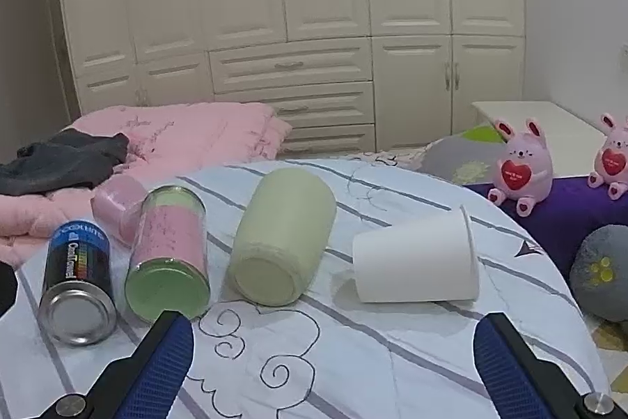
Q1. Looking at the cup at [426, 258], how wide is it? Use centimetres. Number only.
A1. 5.6

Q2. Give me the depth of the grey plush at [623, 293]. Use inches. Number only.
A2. 24.1

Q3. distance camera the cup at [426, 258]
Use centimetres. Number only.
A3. 28.8

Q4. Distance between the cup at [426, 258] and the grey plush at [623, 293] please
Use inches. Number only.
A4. 22.0

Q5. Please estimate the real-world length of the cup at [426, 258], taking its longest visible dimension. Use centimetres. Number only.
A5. 8.6

